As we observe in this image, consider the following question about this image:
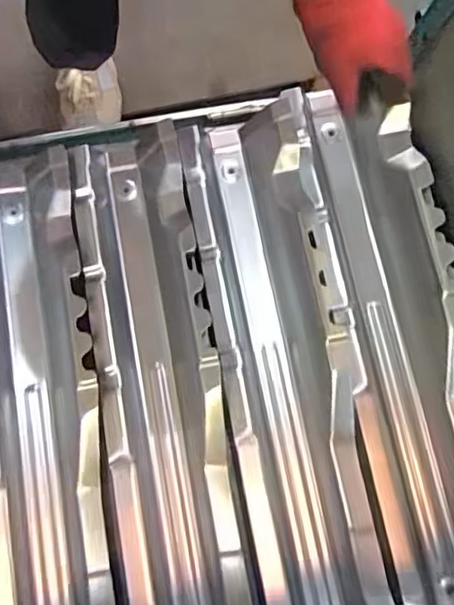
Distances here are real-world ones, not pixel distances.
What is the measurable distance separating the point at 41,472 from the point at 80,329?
0.16 meters

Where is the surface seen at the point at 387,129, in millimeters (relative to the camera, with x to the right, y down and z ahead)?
(177, -196, 618)

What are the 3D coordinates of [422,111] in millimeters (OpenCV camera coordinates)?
(202, -202, 579)

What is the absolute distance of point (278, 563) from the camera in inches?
23.47

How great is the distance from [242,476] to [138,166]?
35.4 cm

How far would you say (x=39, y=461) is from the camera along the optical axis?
62.2 centimetres

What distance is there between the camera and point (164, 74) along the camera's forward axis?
39.26 inches

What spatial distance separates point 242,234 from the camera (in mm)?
641

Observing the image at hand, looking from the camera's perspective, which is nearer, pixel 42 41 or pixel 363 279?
pixel 363 279

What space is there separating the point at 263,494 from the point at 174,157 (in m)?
0.36

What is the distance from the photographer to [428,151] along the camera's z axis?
58.6 centimetres

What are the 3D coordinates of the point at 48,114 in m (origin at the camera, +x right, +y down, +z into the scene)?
(-0.321, -0.339, 0.947)

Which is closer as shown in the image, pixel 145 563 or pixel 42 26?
pixel 145 563

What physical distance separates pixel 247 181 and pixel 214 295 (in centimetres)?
14.6

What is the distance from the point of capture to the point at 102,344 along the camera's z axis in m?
0.60

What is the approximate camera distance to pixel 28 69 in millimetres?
938

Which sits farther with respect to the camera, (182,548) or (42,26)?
(42,26)

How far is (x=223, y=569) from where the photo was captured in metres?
0.59

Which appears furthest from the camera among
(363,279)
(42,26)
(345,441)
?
(42,26)

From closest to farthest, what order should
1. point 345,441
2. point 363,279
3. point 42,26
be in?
point 345,441 < point 363,279 < point 42,26

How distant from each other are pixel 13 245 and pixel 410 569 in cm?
53.2

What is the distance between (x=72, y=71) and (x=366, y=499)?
2.453 feet

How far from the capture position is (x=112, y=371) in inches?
23.62
